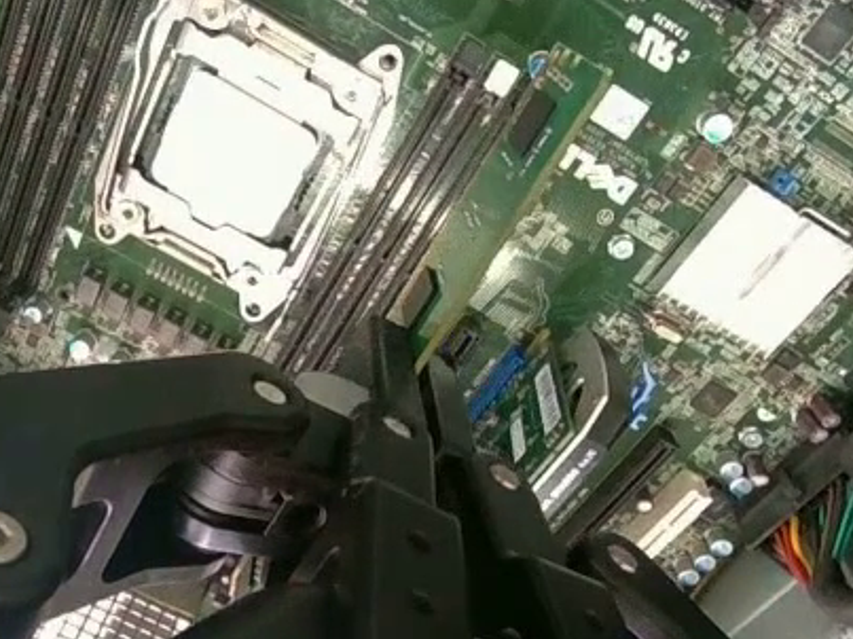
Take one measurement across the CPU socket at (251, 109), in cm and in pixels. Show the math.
Actual size ~ 8.2 cm
Edge pixels: (171, 255), (296, 31)
Size in the image = sqrt((296 - 171)**2 + (255 - 31)**2) = 257 px
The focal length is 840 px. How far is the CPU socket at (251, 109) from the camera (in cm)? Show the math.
Depth = focal length * actual size / size in the image = 840 * 8.2 / 257 = 26.8 cm
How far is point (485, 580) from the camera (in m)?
0.113
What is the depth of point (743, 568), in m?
0.321
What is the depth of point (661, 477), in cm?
31.1
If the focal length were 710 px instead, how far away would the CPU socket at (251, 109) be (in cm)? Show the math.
Depth = focal length * actual size / size in the image = 710 * 8.2 / 257 = 22.7 cm
